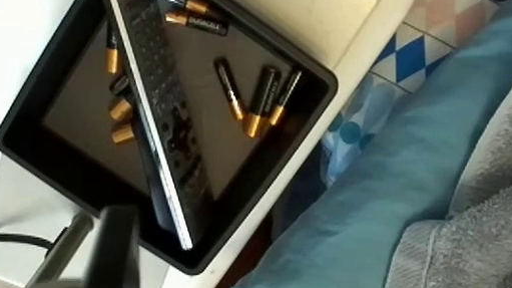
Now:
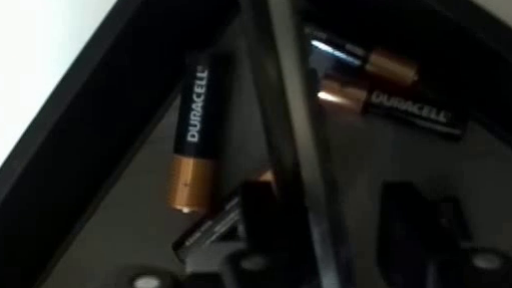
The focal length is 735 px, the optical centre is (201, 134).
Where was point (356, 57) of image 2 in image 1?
[181, 2]
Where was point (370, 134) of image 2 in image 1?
[188, 35]
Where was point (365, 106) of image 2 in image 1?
[186, 23]
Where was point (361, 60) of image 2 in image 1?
[183, 4]
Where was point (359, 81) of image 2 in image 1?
[183, 12]
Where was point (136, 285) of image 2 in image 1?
on the gripper
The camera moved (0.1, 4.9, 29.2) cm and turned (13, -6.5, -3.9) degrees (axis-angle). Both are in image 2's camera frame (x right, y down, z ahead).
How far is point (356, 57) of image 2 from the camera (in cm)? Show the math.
Match in image 1: (181, 2)
Lens distortion: small
Corrected for the turn = (181, 2) rotated by (-13, 6.5, 3.9) degrees = (268, 172)
Disparity in y = 172 − 57 = 115 px
Pixels from centre = 172 − 134 = 38 px
Depth = (focal length × move down − pixels from centre × move ahead) / disparity = (735 × 4.9 − 38 × 29.2) / 115 = (3601.5 − 1109.6) / 115 = 2491.9 / 115 = 21.7 cm
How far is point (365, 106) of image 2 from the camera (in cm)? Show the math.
Match in image 1: (186, 23)
Lens distortion: small
Corrected for the turn = (186, 23) rotated by (-13, 6.5, 3.9) degrees = (272, 193)
Disparity in x = 272 − 365 = -93 px
Pixels from centre = 272 − 201 = 71 px
Depth = (focal length × move right − pixels from centre × move ahead) / disparity = (735 × 0.1 − 71 × 29.2) / (-93) = (73.5 − 2073.2) / (-93) = -1999.7 / (-93) = 21.5 cm
